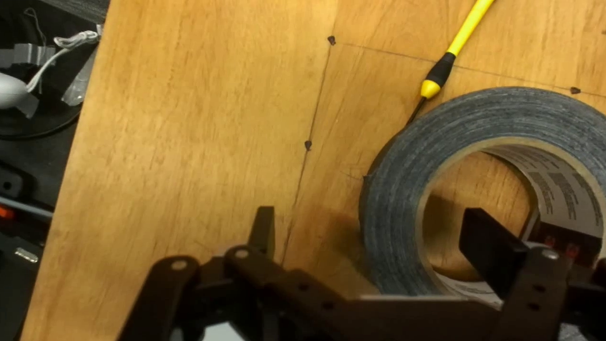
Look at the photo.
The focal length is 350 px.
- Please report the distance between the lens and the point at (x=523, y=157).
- Around 17.7 cm.
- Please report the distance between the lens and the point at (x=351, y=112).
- Around 22.0 cm.
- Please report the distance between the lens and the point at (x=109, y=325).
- Around 21.4 cm.
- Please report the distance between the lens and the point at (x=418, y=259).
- Around 16.1 cm.
